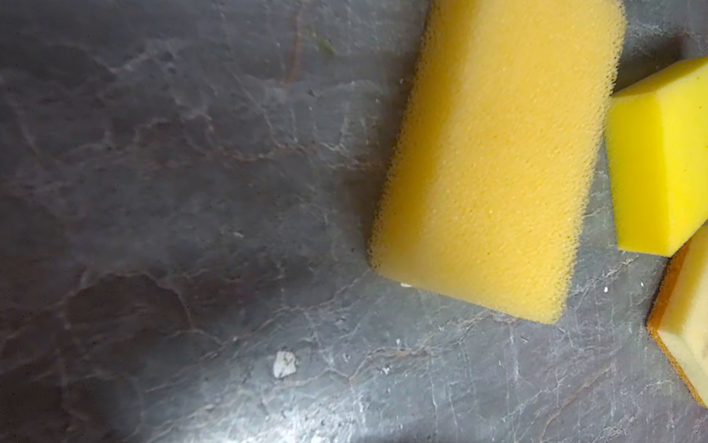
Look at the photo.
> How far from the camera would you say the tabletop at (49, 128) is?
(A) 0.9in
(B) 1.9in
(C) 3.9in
C
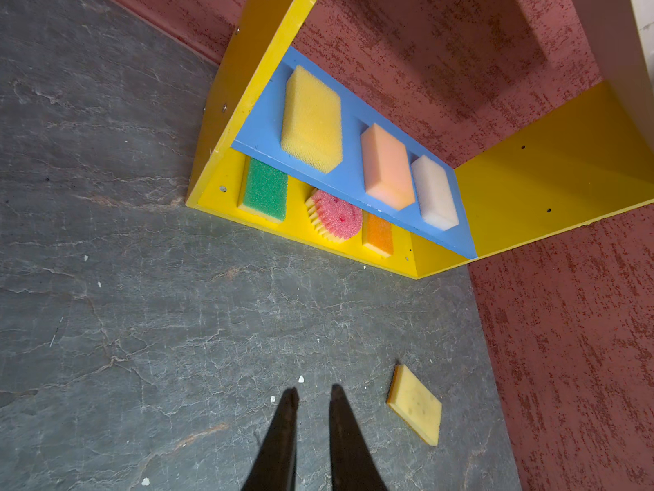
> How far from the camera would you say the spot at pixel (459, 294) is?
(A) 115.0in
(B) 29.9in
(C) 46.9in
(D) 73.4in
B
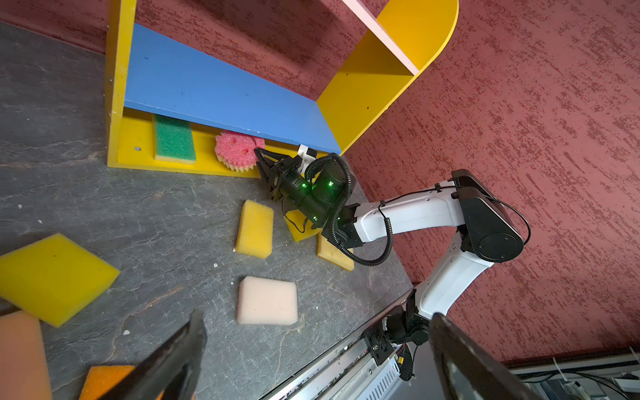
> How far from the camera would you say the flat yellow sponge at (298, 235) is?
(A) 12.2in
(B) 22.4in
B
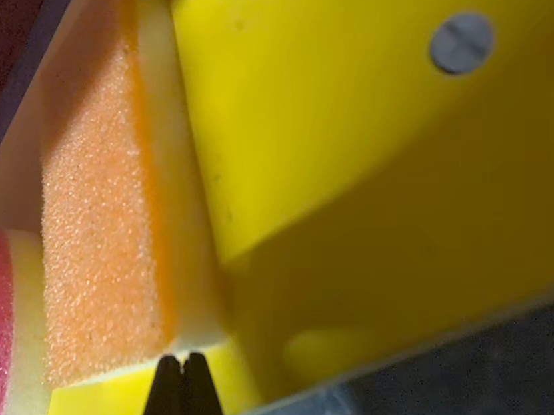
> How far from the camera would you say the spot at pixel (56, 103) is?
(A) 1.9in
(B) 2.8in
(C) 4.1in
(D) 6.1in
D
